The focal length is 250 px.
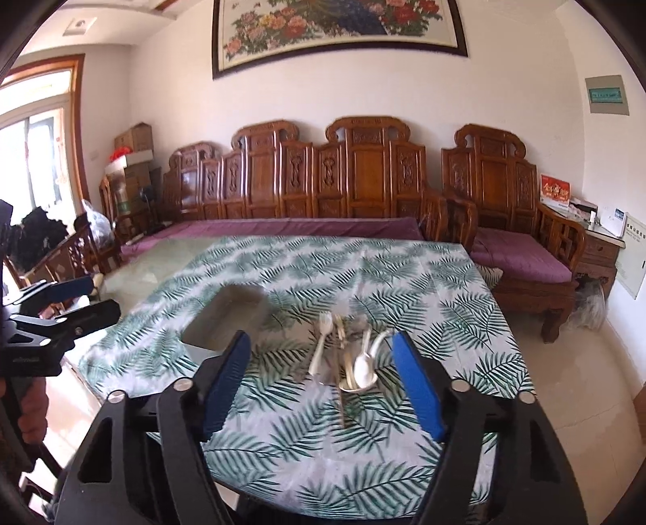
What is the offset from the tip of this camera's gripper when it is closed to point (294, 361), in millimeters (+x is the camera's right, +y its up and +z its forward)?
(-48, -119, 286)

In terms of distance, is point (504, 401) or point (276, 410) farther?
point (276, 410)

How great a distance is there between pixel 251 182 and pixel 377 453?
5.590 ft

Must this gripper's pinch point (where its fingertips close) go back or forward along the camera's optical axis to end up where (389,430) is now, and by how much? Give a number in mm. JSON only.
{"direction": "forward", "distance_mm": 155}

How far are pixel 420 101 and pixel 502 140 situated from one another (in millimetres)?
581

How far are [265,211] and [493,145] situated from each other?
158.7 cm

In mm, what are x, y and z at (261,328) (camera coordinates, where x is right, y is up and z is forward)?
(-126, -115, 497)

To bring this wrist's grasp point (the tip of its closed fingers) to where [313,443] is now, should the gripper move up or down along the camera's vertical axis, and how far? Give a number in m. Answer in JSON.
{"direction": "down", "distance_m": 0.193}

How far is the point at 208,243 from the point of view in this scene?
0.973m

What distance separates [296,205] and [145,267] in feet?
3.331

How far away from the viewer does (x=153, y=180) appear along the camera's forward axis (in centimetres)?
185.9

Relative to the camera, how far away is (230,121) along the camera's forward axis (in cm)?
151.7

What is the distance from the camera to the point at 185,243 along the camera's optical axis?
1.004m

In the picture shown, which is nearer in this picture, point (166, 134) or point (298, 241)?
point (298, 241)

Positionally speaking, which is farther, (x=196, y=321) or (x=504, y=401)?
(x=196, y=321)

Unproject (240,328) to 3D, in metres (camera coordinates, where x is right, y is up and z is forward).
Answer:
(-0.170, -0.117, 0.494)

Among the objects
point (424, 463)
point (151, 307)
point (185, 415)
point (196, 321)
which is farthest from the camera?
point (151, 307)

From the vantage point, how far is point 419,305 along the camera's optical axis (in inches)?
20.70

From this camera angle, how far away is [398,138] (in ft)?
4.224

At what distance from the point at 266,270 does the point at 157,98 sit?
2237 millimetres

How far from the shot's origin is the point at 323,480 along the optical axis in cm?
22.7

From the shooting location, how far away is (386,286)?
60.7 centimetres

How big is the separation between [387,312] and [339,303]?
0.110 meters

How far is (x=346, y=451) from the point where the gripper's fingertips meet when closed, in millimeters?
241

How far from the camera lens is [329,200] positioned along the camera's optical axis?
1.503 meters

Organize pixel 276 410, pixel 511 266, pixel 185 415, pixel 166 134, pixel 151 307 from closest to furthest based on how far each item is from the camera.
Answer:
pixel 185 415 < pixel 276 410 < pixel 151 307 < pixel 511 266 < pixel 166 134

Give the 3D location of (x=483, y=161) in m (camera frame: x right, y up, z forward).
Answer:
(0.991, 0.680, 1.172)
